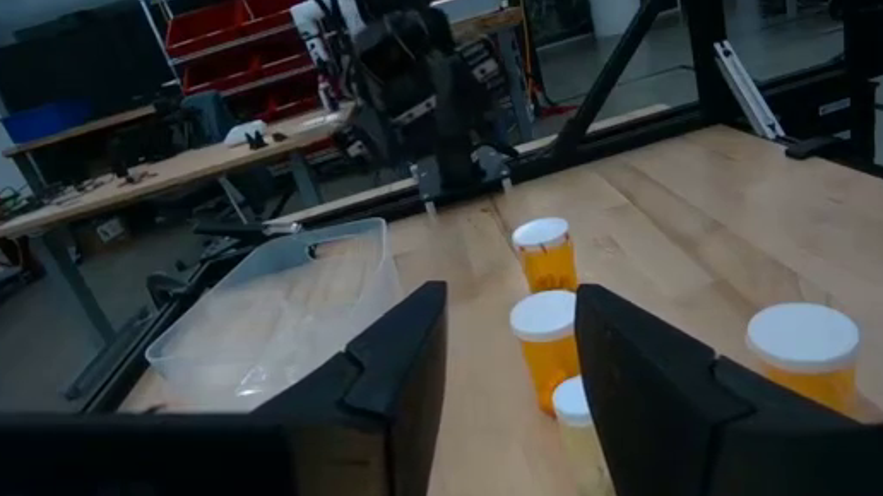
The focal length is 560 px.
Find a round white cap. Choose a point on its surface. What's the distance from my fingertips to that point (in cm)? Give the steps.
Where the fingertips would meet: pixel (522, 314), depth ≈ 11.0 cm
Round white cap: pixel (572, 402), depth ≈ 26.7 cm
Forward = object depth - fingertip depth = 26.7 - 11.0 = 15.7 cm
Right of the fingertips ≈ 3.9 cm
Down from the fingertips ≈ 7.1 cm
Distance = √(forward² + right² + down²) = √(15.7² + 3.9² + 7.1²) = 17.7 cm
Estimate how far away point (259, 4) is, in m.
3.700
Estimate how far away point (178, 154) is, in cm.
248.3
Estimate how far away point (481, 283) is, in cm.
53.7
